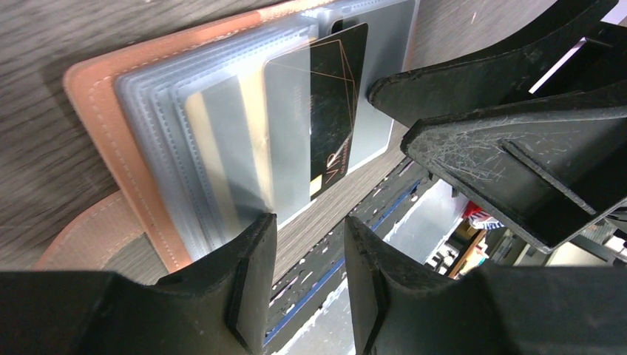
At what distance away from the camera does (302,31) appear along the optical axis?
4.34 inches

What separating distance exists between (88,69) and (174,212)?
5.4 cm

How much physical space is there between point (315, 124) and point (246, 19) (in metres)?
0.051

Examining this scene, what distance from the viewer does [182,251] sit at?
129mm

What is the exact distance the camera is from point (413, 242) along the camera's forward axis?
0.501 meters

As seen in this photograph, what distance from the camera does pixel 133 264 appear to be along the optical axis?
12.0cm

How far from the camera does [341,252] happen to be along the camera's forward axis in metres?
0.289

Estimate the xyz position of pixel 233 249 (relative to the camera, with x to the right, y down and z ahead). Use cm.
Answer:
(-2.4, 2.1, 9.7)

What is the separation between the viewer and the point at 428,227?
531 mm

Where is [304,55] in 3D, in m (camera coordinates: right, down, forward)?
(-0.003, -0.044, 0.114)

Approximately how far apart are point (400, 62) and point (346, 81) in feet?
0.142

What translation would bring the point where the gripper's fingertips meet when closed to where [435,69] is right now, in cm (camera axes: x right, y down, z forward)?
(6.1, -7.1, 0.4)

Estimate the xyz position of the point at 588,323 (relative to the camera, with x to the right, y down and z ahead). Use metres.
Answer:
(0.026, 0.014, 0.030)

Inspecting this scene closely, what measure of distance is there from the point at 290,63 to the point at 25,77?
72mm

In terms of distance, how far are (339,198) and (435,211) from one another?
329 millimetres

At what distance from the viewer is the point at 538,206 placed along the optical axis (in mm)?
137

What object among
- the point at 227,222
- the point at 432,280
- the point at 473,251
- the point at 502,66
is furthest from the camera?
the point at 473,251

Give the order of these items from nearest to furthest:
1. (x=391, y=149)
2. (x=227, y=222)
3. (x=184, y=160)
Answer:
(x=184, y=160), (x=227, y=222), (x=391, y=149)

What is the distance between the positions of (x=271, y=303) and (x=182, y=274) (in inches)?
6.74

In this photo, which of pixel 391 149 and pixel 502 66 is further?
pixel 391 149

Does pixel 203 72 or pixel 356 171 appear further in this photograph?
pixel 356 171

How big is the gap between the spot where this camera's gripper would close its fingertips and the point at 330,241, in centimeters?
11.2

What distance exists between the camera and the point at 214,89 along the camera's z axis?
0.095 meters

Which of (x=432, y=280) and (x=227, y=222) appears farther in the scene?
(x=227, y=222)

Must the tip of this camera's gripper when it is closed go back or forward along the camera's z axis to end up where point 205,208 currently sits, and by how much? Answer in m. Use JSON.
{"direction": "back", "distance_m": 0.030}

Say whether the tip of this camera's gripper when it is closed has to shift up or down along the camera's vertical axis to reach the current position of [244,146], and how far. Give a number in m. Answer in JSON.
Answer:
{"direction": "up", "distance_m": 0.030}

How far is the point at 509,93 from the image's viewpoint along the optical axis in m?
0.166
